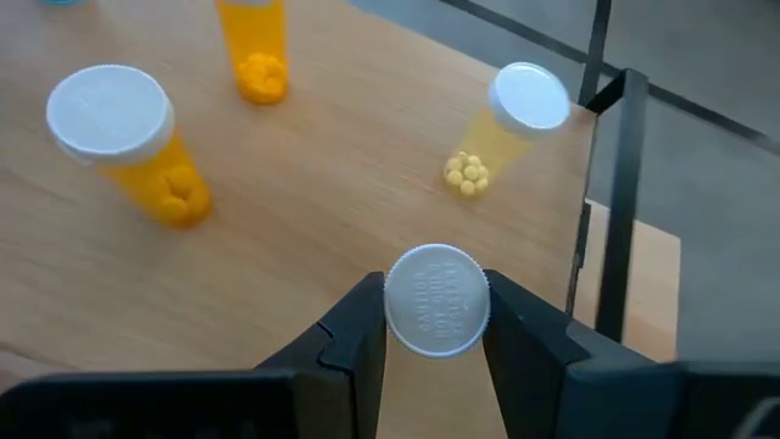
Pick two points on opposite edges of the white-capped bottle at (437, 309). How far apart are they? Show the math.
Actual size ≈ 2.6 cm
Opposite edges: (437, 244), (437, 357)
Apparent size = 357 - 244 = 113 px
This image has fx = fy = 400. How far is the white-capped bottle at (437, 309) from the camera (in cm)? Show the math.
Depth = focal length × actual size / apparent size = 400 × 2.6 / 113 = 9.2 cm
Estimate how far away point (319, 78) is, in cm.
18.8
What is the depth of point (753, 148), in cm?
173.0
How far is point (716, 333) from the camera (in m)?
1.33
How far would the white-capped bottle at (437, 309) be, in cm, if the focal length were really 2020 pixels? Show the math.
Depth = focal length × actual size / apparent size = 2020 × 2.6 / 113 = 46.5 cm
